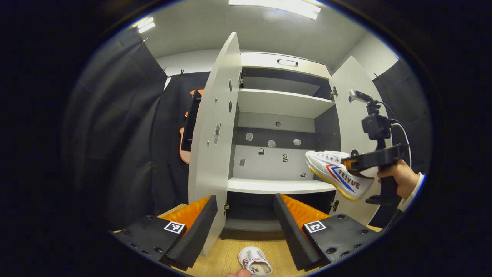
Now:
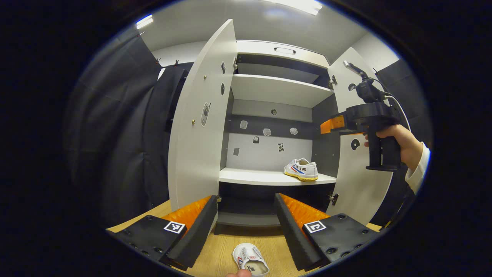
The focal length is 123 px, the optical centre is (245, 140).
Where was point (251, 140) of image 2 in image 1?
[256, 151]
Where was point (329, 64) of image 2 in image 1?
[331, 74]
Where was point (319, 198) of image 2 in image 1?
[321, 205]
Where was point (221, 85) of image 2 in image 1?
[229, 103]
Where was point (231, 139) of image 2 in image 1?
[238, 151]
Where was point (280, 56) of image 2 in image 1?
[283, 69]
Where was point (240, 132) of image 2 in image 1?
[245, 144]
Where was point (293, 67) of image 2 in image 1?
[295, 80]
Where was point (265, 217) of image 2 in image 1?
[270, 224]
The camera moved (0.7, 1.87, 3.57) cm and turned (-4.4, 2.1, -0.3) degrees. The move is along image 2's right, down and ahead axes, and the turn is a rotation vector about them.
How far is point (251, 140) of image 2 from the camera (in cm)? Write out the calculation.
Same point in image 1: (256, 151)
Lens distortion: small
With the camera's turn undone = (256, 151) rotated by (4.4, -2.1, 0.3) degrees = (251, 142)
Parallax in y = 142 - 140 = 2 px, too small to triangulate
Depth: about 71.1 cm
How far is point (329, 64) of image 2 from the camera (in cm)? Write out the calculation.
Same point in image 1: (331, 74)
Lens distortion: too large to triangulate
Depth: about 43.1 cm
